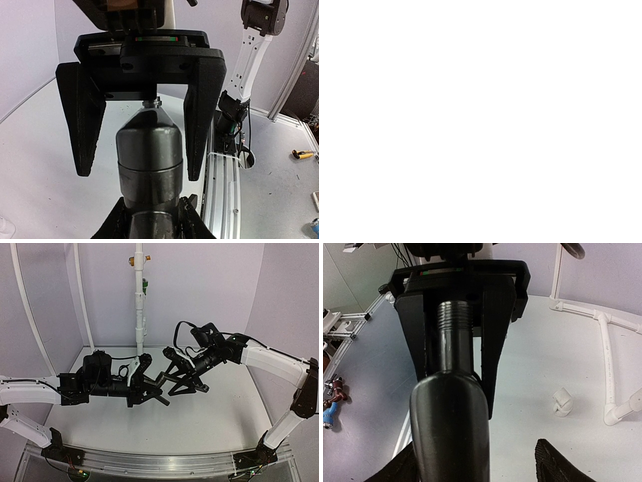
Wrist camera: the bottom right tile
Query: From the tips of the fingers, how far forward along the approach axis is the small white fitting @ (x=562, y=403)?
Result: About 17.9 cm
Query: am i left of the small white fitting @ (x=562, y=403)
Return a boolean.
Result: True
